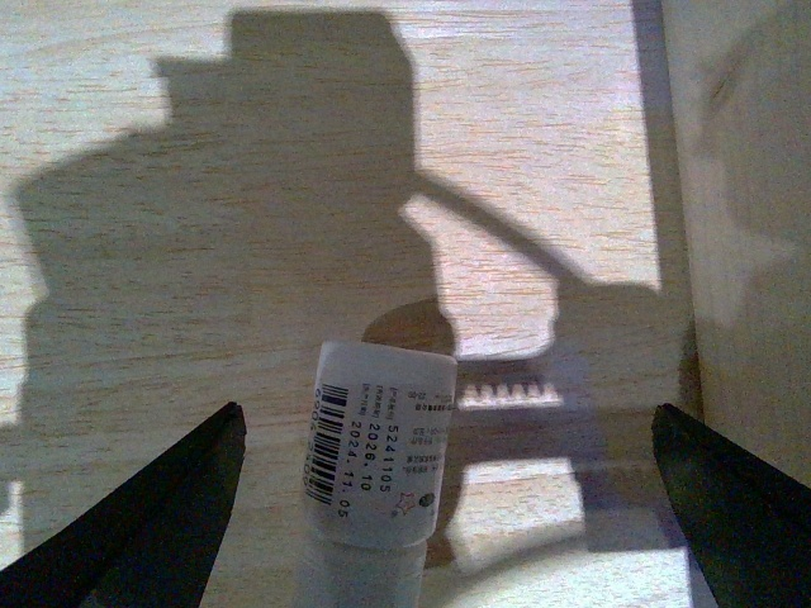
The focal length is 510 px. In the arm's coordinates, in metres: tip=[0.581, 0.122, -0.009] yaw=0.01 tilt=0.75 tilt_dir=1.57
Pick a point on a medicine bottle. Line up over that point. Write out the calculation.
Medicine bottle: at (376, 443)
Going straight down, the gripper lands at: (445, 423)
Offset right in the picture ≈ -0.013 m
Offset up in the picture ≈ -0.004 m
Picture right, in the arm's axes = (cos(yaw), sin(yaw)) = (cos(0.01), sin(0.01)) = (1.000, 0.010)
Picture up, in the arm's axes = (-sin(yaw), cos(yaw)) = (-0.010, 1.000)
Move = offset right * picture right + offset up * picture up = -0.013 * (1.000, 0.010) + (-0.004) * (-0.010, 1.000) = (-0.013, -0.004) m
Target = tip + move = (0.581, 0.122) + (-0.013, -0.004) = (0.568, 0.118) m
Length of the move = sqrt((-0.013)^2 + (-0.004)^2) = 0.014 m
Lined up already (within 0.02 m)? 0.014 < 0.02, so yes
